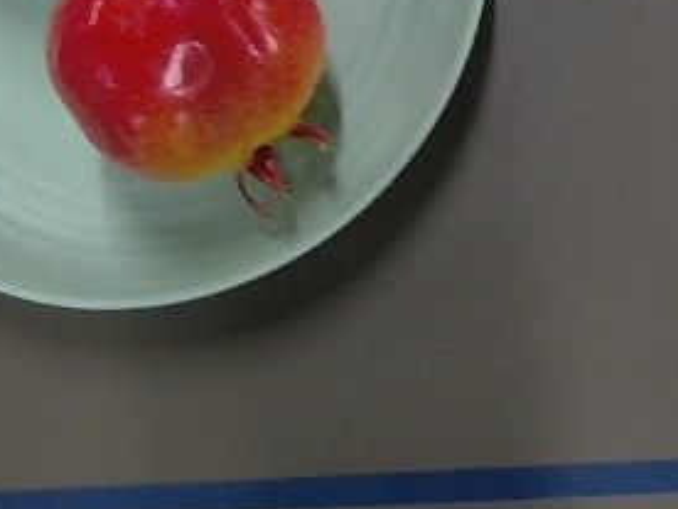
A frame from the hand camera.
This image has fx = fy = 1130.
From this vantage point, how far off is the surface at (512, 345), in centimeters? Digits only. 35.9
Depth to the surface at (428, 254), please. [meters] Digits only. 0.364
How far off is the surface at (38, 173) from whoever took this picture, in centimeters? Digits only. 37.9
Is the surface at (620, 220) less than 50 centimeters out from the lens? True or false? true
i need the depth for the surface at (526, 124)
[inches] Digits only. 14.1
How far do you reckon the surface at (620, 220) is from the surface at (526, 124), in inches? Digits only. 1.7
